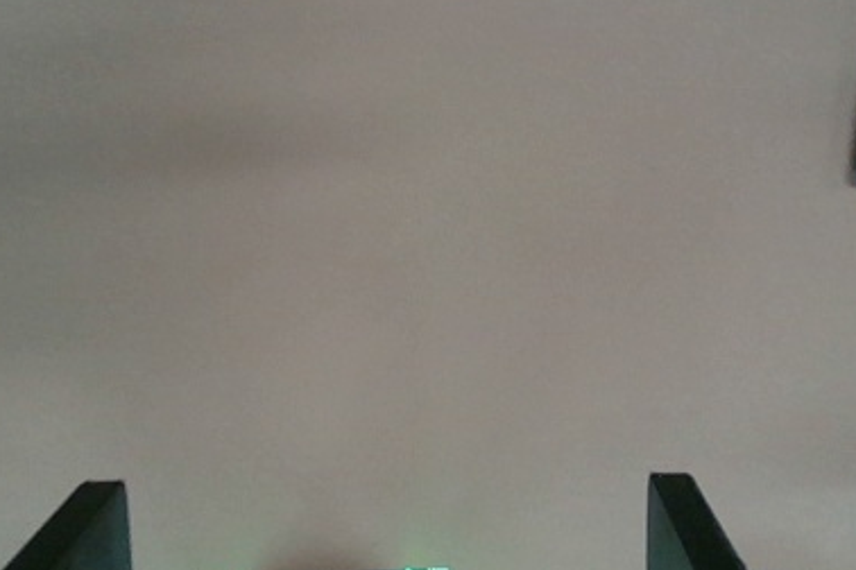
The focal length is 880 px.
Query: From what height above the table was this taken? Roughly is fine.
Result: 515 mm
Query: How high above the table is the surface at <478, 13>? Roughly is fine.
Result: 0 mm
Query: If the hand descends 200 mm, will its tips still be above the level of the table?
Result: yes
